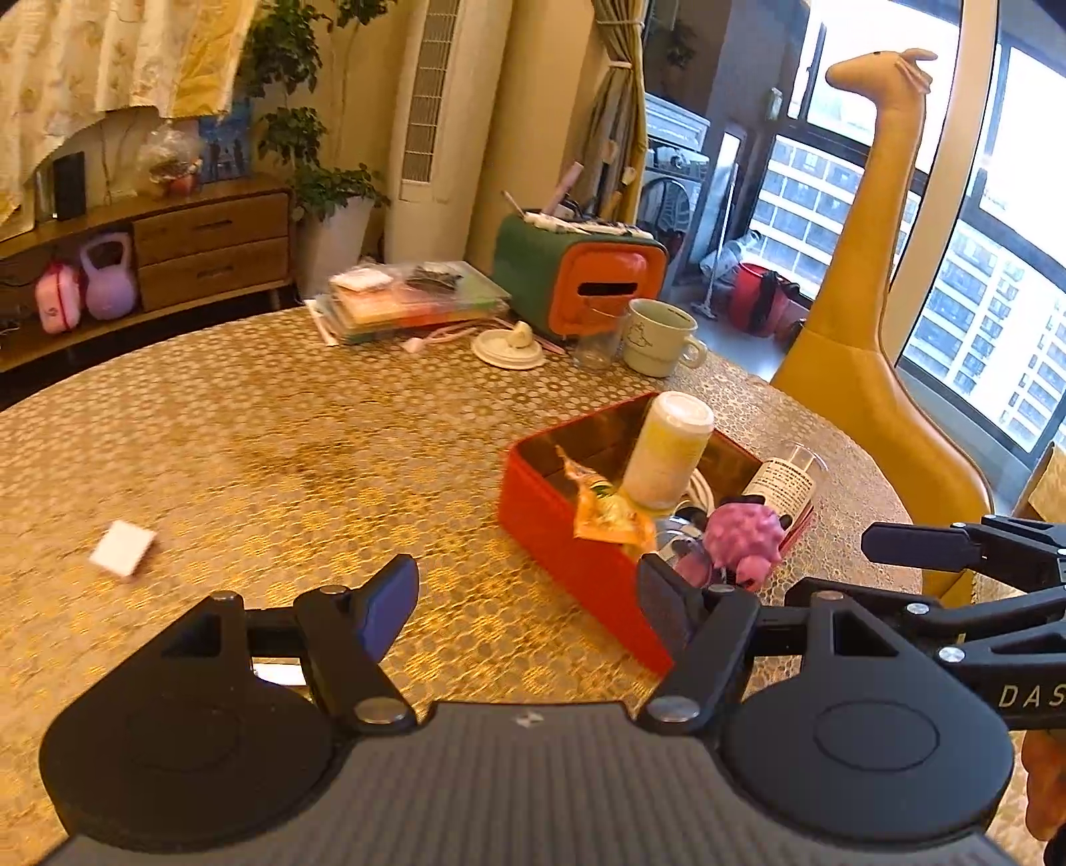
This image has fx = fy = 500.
In a 1x2 grid whose cells are indexed by increasing x, which cell contains the pink spiky toy, column 0 or column 1? -> column 1
If y grows downward from the top of the photo, does the lid have a smaller y than the small white block at (122,548)? -> yes
A box must be placed so both the pink spiky toy and the small white block at (122,548) are to its left in the image. Which one should it sit just beside, the small white block at (122,548) or the pink spiky toy? -> the pink spiky toy
To get the lid sliding away from the small white block at (122,548), which side of it do I hit, right or left, camera view? -> left
If the picture loses rows of pixels from its bottom, does the small white block at (122,548) outlast the lid? -> no
Relative to the small white block at (122,548), does the mug belong to the foreground or the background of the shot? -> the background
